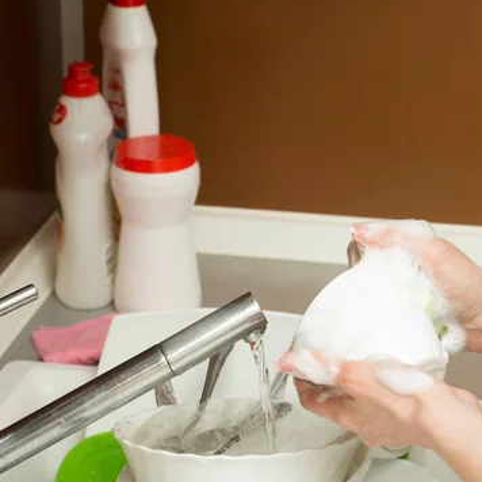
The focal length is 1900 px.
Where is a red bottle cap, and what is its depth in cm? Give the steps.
Location: (155, 153)
Opposite edges: (115, 155), (194, 153)
Apparent span = √((194 - 115)² + (155 - 153)²) = 79 px
Real span ≈ 7.9 cm
Distance = focal length × real span / apparent span = 1900 × 7.9 / 79 = 190.0 cm
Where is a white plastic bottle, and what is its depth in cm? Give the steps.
Location: (83, 192)
Opposite edges: (80, 62), (85, 306)
Apparent span = √((85 - 80)² + (306 - 62)²) = 244 px
Real span ≈ 25.0 cm
Distance = focal length × real span / apparent span = 1900 × 25.0 / 244 = 194.7 cm
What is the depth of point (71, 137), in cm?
191.4
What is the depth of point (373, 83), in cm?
208.3
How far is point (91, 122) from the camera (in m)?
1.914
